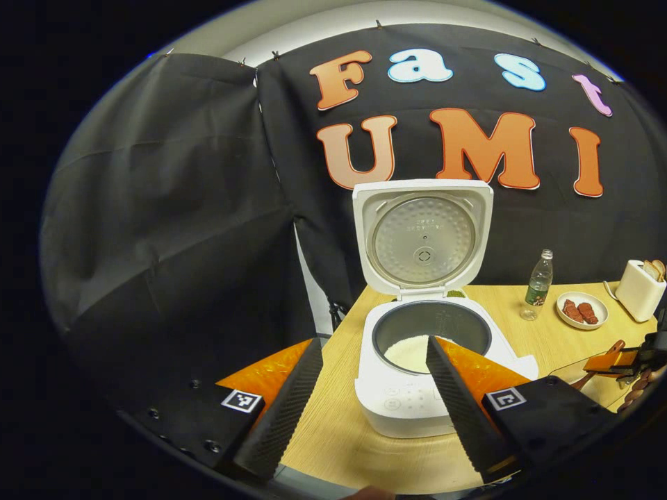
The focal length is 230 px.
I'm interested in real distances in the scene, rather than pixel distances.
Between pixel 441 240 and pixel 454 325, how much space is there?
0.675 ft

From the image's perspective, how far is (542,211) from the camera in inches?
18.40

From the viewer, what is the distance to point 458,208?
31.8 cm

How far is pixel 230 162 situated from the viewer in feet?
2.35

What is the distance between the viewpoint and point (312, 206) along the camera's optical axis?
39.50 inches

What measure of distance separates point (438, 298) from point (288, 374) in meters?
0.40

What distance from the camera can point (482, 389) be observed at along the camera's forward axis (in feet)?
0.21

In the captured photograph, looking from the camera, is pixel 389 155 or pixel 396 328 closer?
pixel 396 328

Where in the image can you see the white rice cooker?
[429,391]

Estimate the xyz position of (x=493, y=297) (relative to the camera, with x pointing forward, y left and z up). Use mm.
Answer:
(569, -513, -178)

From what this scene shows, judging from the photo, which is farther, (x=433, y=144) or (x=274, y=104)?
(x=274, y=104)

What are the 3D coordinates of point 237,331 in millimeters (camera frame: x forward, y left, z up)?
(711, 364, -329)

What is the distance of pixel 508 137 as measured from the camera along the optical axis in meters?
0.44

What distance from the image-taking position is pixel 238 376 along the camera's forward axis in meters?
0.09

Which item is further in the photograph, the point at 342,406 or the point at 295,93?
the point at 295,93

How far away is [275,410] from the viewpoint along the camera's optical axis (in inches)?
2.58

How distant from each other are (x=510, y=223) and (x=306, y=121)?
0.93 metres

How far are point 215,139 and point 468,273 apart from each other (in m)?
0.92
